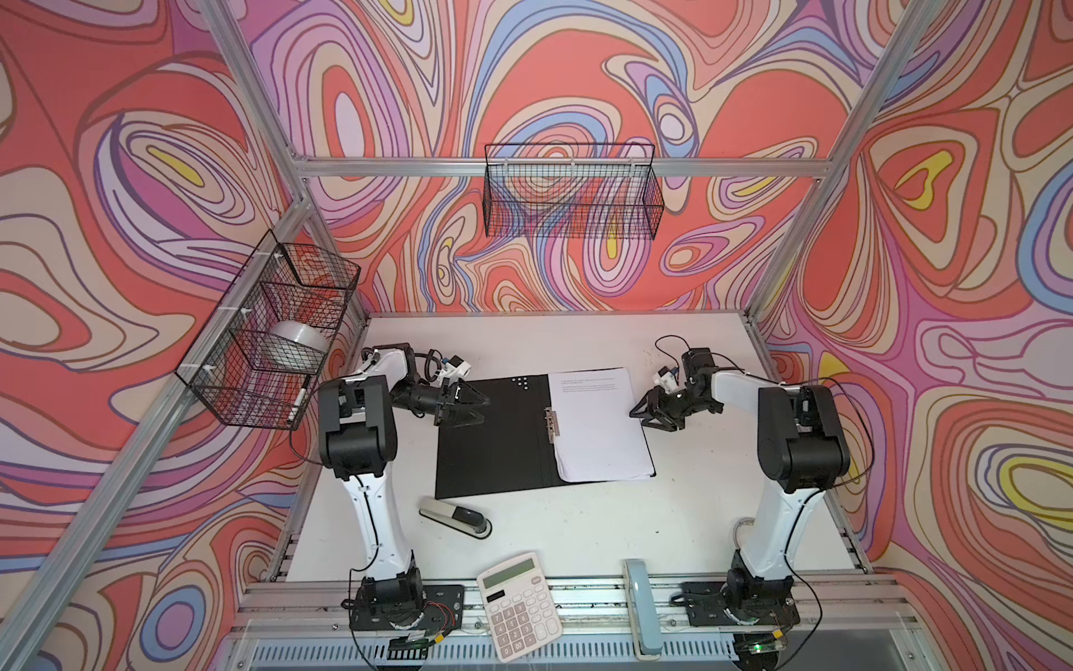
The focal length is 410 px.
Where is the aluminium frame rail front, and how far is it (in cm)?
(843, 629), 74.8 cm
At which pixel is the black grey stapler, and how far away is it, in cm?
(470, 522), 78.8 cm
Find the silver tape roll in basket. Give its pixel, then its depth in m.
(296, 345), 0.716 m
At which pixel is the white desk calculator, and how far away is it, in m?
(518, 597), 0.738 m
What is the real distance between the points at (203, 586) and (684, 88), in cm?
126.7
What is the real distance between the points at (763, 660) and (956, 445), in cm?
48.1
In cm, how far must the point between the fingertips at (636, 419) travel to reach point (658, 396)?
10.9
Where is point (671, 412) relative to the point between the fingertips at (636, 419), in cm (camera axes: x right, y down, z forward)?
5.5, -2.8, -9.2
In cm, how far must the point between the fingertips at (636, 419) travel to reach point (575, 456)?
17.9
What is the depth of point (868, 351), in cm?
83.7
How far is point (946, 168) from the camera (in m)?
0.68
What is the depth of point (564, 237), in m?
1.11
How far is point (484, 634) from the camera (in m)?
0.72
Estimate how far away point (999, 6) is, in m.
0.61
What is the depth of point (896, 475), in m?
0.77
